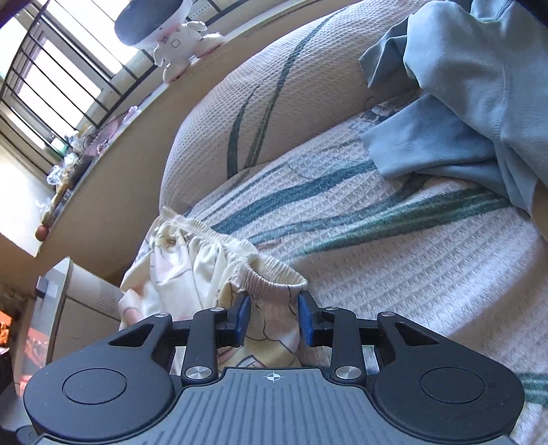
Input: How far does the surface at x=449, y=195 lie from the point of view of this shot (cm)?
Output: 15.3
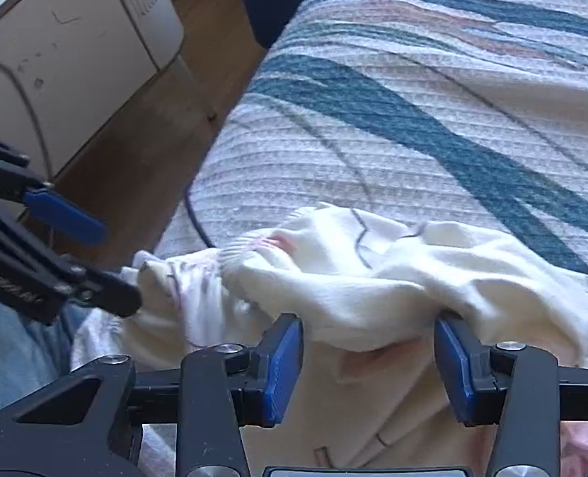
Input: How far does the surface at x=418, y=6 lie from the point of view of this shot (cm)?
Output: 36.7
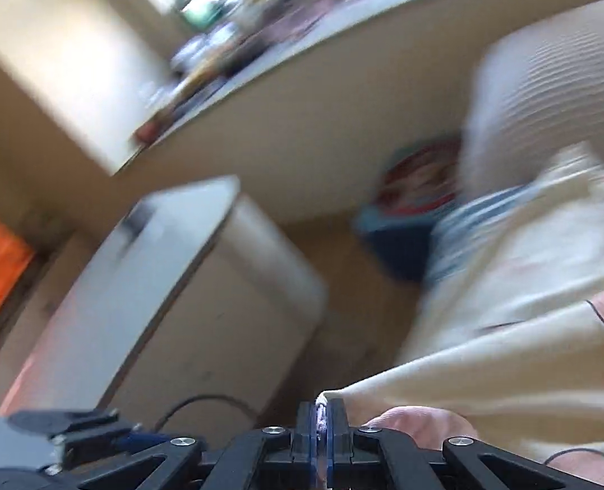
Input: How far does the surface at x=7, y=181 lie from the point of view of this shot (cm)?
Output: 182.2
